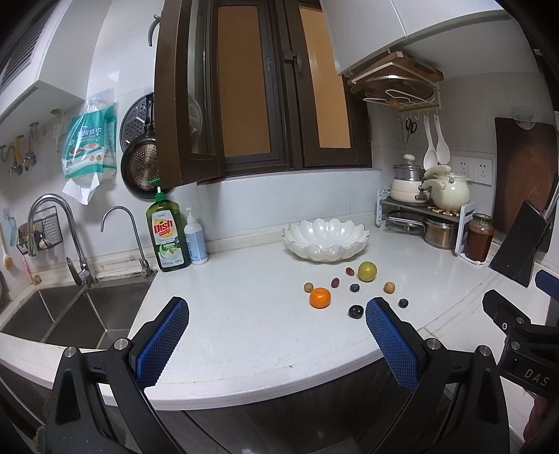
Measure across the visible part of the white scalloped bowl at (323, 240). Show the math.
Actual size ≈ 26.7 cm
Opposite edges: (285, 240), (367, 240)
Apparent size = 367 - 285 = 82 px
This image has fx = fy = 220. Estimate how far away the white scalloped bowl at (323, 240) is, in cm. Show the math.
Depth = focal length × actual size / apparent size = 220 × 26.7 / 82 = 71.6 cm
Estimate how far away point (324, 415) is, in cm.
31.8
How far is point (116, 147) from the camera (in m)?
0.57
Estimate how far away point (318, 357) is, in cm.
29.8
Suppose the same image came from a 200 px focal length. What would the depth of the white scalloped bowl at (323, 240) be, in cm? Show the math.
Depth = focal length × actual size / apparent size = 200 × 26.7 / 82 = 65.1 cm
